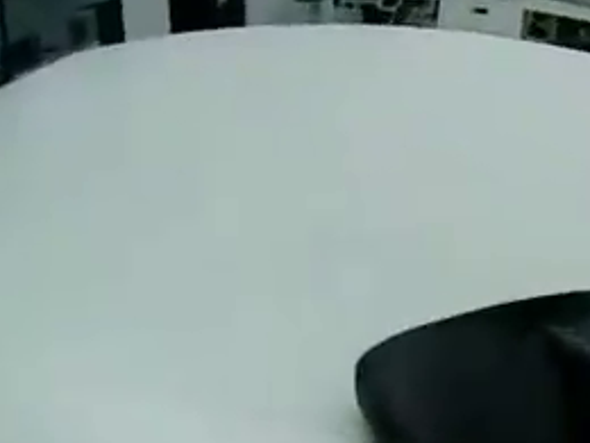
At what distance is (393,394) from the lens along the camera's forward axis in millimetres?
153

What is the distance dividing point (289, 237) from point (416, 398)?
0.147 metres

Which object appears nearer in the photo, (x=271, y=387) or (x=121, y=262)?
(x=271, y=387)

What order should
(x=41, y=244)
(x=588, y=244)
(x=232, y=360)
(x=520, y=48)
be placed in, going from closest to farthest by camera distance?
(x=232, y=360) → (x=588, y=244) → (x=41, y=244) → (x=520, y=48)

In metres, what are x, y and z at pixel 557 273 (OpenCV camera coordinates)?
(0.137, 0.024, 0.224)

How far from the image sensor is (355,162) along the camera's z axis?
0.364 metres

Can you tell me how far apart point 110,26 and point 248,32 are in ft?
7.671

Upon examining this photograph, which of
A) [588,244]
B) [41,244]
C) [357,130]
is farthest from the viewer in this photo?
[357,130]

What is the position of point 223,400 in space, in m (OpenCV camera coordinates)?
(-0.032, 0.070, 0.183)

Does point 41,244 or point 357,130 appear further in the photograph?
point 357,130

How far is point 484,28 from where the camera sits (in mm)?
2017

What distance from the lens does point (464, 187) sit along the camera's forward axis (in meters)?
0.314

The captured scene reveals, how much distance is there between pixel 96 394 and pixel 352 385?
4.65 inches

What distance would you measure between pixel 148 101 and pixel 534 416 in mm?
618

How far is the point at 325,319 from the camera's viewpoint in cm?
21.7

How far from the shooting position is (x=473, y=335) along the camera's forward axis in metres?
0.173

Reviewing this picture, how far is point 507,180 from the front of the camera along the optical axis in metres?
0.321

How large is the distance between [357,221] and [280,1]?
2591mm

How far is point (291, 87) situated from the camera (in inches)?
22.92

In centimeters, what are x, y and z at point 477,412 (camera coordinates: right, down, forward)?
(6.0, 6.4, 14.4)

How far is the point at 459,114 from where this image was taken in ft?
1.477

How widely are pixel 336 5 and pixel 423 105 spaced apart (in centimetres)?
269.1

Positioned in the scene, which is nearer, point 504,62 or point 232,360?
point 232,360
